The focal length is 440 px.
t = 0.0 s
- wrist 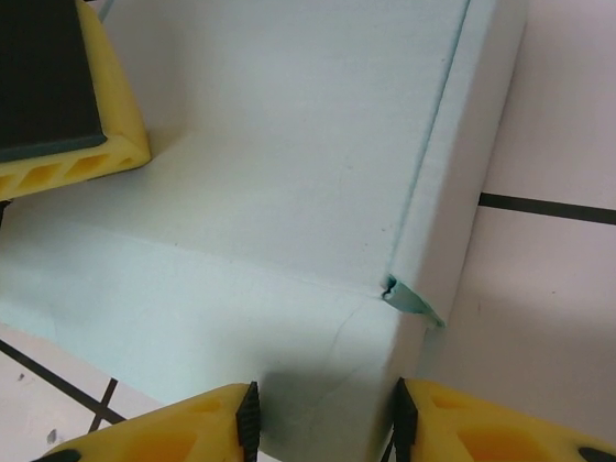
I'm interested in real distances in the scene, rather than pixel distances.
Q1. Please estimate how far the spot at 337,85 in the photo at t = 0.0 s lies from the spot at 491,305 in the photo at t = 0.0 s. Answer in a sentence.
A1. The straight-line distance between the spot at 337,85 in the photo at t = 0.0 s and the spot at 491,305 in the photo at t = 0.0 s is 67 mm.

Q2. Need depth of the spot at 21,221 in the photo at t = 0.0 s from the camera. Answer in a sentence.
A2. The spot at 21,221 in the photo at t = 0.0 s has a depth from the camera of 150 mm.

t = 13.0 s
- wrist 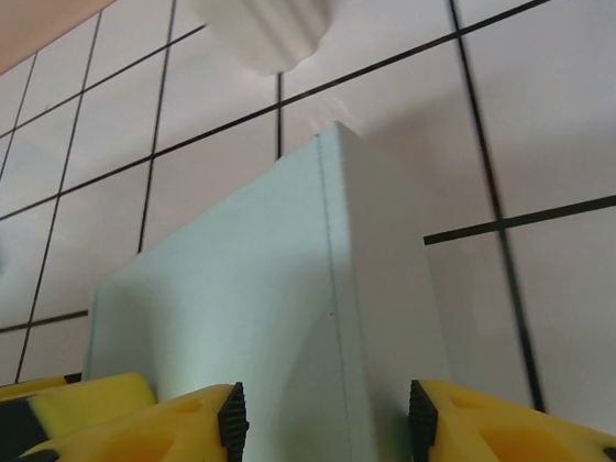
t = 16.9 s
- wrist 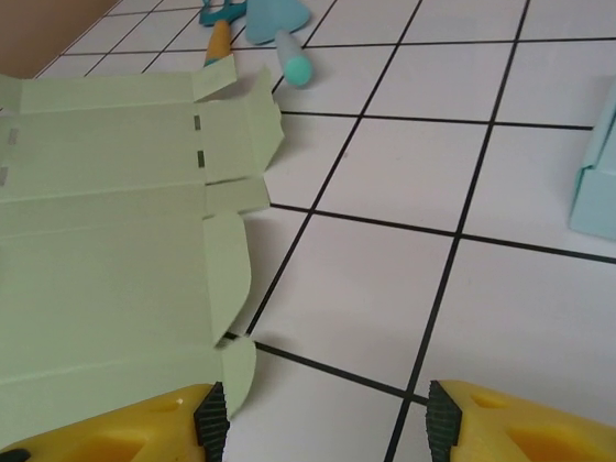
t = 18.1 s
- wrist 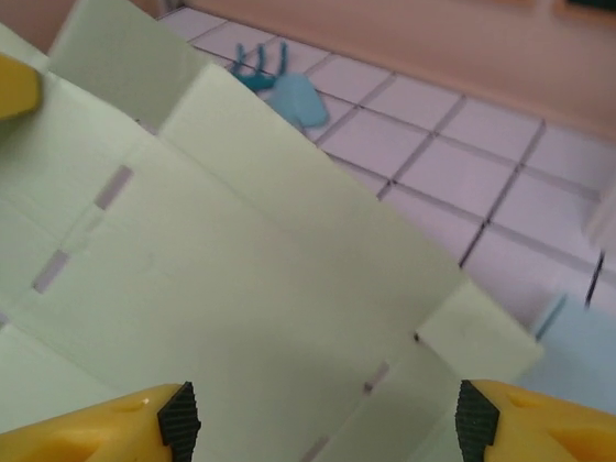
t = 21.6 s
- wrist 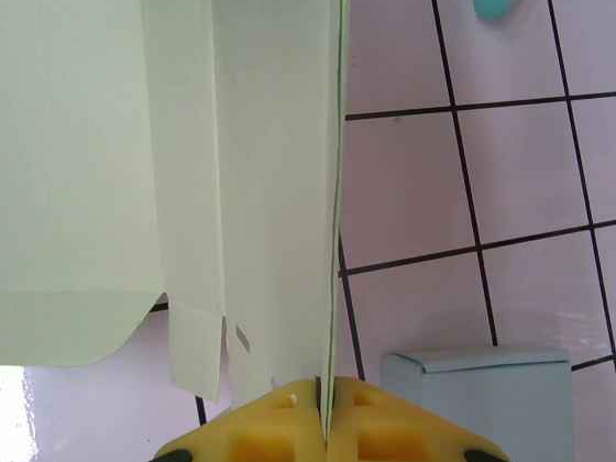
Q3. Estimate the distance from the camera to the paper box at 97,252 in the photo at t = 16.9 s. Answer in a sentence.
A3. The distance between the lens and the paper box at 97,252 in the photo at t = 16.9 s is 287 mm.

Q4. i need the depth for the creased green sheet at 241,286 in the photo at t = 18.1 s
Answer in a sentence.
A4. The distance between the camera and the creased green sheet at 241,286 in the photo at t = 18.1 s comes out to 171 mm.

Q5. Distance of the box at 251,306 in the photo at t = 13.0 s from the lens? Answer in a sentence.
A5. Seen from the camera, the box at 251,306 in the photo at t = 13.0 s lies at a depth of 123 mm.

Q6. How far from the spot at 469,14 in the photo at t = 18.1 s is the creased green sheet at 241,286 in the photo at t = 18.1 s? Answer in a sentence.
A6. Between the creased green sheet at 241,286 in the photo at t = 18.1 s and the spot at 469,14 in the photo at t = 18.1 s, the distance is 504 mm.

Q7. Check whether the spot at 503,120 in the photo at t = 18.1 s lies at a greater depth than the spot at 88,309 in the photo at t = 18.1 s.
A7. yes

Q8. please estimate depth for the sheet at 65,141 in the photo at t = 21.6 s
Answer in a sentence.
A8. Along the camera's viewing axis, the sheet at 65,141 in the photo at t = 21.6 s is 198 mm out.

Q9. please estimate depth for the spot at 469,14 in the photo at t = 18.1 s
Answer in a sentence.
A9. The distance between the lens and the spot at 469,14 in the photo at t = 18.1 s is 526 mm.

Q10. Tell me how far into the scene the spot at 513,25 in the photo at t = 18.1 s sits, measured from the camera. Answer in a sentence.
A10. The distance between the camera and the spot at 513,25 in the photo at t = 18.1 s comes out to 505 mm.

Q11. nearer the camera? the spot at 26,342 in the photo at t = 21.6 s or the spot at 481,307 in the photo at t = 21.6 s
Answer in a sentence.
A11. Measured from the camera, the closer of the spot at 26,342 in the photo at t = 21.6 s and the spot at 481,307 in the photo at t = 21.6 s is the spot at 26,342 in the photo at t = 21.6 s.

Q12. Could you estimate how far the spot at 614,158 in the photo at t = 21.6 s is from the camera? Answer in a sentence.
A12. The spot at 614,158 in the photo at t = 21.6 s lies at roughly 333 mm from the camera.

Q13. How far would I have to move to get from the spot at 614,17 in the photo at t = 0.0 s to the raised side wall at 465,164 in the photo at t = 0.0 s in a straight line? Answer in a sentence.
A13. The segment joining the spot at 614,17 in the photo at t = 0.0 s and the raised side wall at 465,164 in the photo at t = 0.0 s has a length of 73 mm.

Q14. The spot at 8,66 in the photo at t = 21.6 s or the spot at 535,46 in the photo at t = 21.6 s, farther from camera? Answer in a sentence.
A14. Depth comparison of the spot at 8,66 in the photo at t = 21.6 s and the spot at 535,46 in the photo at t = 21.6 s: the farther is the spot at 535,46 in the photo at t = 21.6 s.

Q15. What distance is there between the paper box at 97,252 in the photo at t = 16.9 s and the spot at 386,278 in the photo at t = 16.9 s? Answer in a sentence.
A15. Measured in 3D, the distance from the paper box at 97,252 in the photo at t = 16.9 s to the spot at 386,278 in the photo at t = 16.9 s is 188 mm.

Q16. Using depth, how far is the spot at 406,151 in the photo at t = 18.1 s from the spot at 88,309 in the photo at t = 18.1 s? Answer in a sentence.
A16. The 3D distance between the spot at 406,151 in the photo at t = 18.1 s and the spot at 88,309 in the photo at t = 18.1 s comes to 377 mm.

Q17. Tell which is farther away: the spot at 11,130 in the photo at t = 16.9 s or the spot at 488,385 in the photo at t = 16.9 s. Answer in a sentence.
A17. From the camera's viewpoint, the farther of the spot at 11,130 in the photo at t = 16.9 s and the spot at 488,385 in the photo at t = 16.9 s is the spot at 11,130 in the photo at t = 16.9 s.

